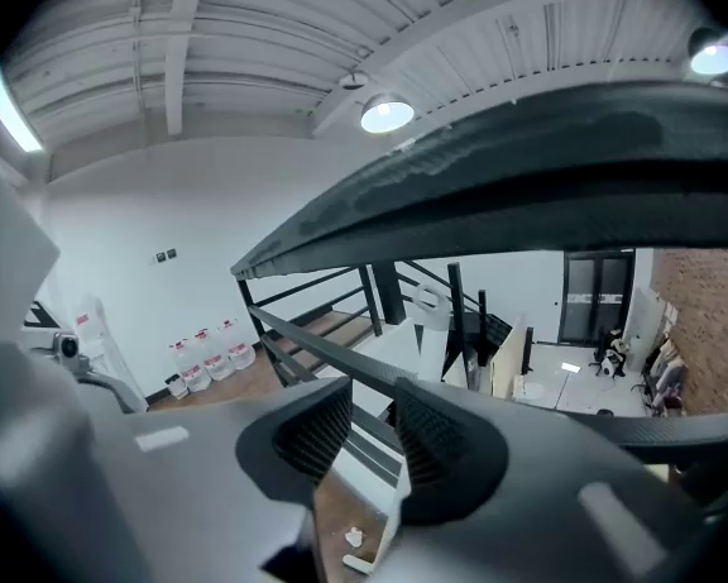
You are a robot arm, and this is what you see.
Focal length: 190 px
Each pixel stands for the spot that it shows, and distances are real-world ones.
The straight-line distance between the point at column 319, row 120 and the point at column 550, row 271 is 5.71 m.
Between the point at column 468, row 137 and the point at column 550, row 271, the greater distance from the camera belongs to the point at column 550, row 271.
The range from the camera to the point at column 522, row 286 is 4.03 m.
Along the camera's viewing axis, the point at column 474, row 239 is 0.09 m out.
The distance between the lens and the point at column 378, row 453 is 0.43 m.
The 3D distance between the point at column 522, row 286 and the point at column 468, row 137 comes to 5.66 m.
